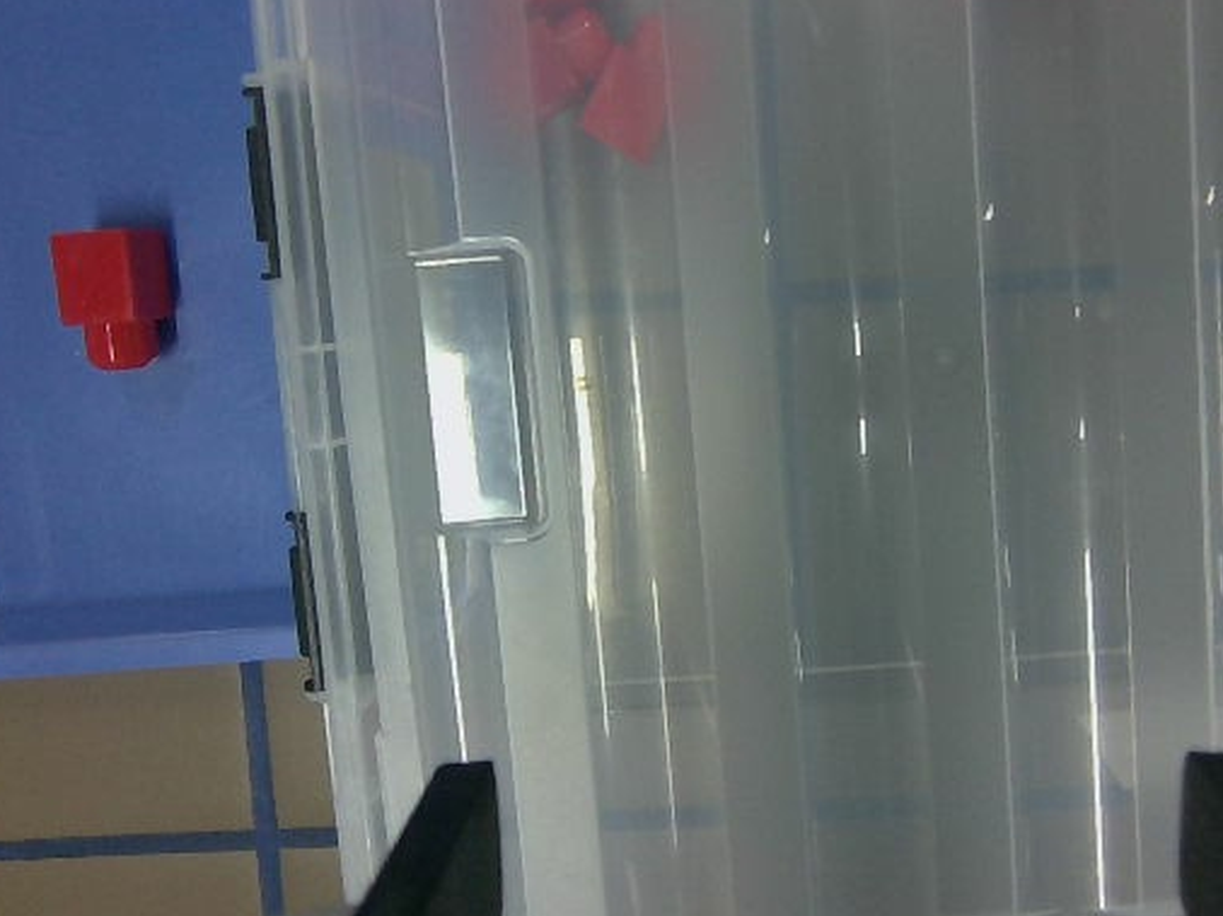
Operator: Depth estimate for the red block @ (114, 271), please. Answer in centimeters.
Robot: Roughly 45cm from the viewpoint.
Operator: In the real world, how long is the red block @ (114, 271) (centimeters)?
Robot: Looks like 6cm.
